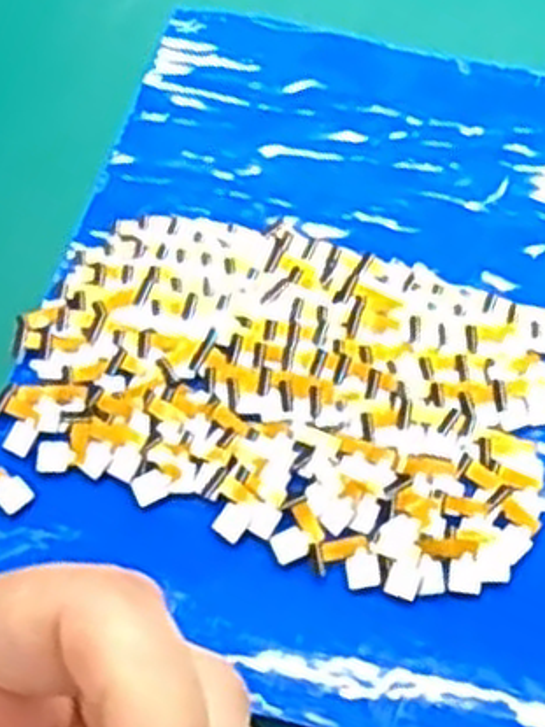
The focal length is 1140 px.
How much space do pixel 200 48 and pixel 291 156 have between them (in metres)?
0.058

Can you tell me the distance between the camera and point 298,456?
0.327m

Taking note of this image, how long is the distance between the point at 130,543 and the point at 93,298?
0.079 meters

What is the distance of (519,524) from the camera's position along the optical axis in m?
0.311

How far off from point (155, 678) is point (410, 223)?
0.232 meters

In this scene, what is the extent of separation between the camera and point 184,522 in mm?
323

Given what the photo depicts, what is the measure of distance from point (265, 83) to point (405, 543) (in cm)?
17.5

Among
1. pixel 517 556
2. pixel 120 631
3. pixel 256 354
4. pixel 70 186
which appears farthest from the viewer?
pixel 70 186

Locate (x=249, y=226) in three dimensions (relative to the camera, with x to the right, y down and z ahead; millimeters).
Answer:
(-7, -44, 369)

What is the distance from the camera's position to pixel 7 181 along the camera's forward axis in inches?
15.07

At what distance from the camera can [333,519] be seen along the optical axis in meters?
0.317

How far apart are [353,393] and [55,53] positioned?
16.8cm

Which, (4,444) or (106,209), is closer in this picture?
(4,444)

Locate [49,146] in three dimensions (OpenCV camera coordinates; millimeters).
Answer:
(-73, -72, 387)

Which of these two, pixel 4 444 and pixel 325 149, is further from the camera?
pixel 325 149

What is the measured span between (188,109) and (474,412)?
0.148 meters

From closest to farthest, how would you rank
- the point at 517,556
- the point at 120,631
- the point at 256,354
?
1. the point at 120,631
2. the point at 517,556
3. the point at 256,354

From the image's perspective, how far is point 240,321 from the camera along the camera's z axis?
349 millimetres

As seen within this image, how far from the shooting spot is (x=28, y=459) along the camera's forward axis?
0.334 meters

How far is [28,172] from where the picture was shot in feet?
1.256

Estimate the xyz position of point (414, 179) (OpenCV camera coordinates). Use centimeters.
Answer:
(4.7, -6.0, 37.2)

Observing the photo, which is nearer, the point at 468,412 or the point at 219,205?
the point at 468,412

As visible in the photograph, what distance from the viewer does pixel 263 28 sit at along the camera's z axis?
0.410 metres
